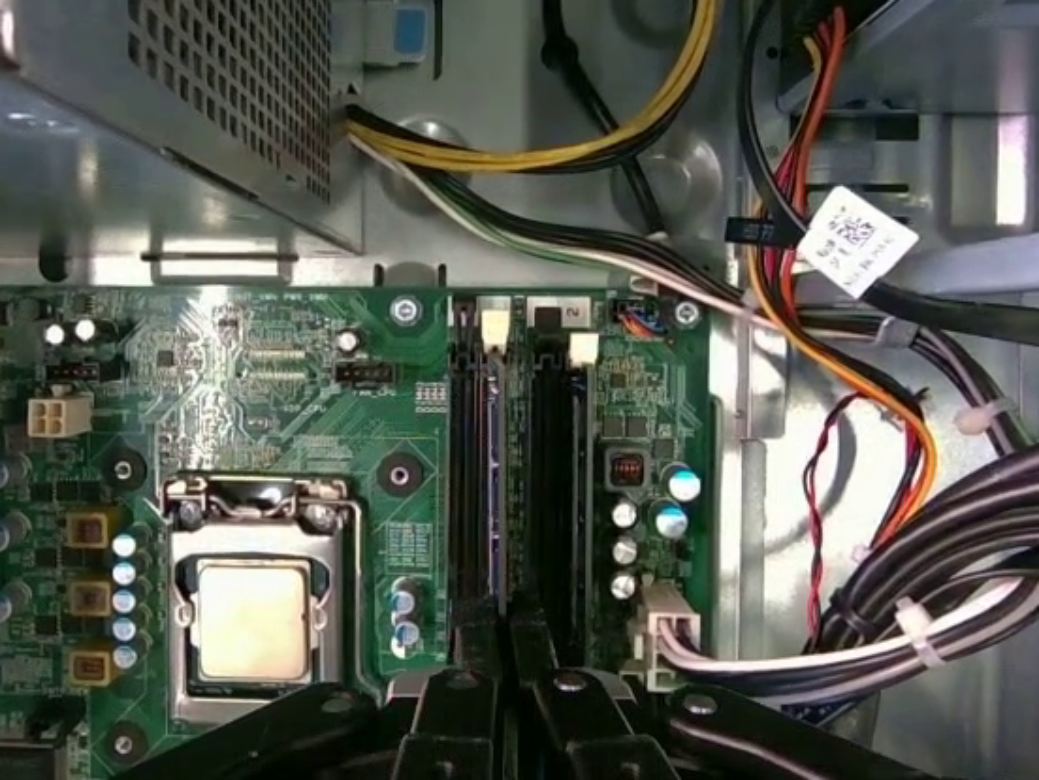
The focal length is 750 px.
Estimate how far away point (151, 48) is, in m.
0.079
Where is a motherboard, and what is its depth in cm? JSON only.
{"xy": [155, 511], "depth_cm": 19.8}
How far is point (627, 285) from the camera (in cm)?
19.2
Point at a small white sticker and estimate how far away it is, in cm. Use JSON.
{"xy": [855, 242], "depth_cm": 11.2}
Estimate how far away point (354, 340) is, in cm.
18.9
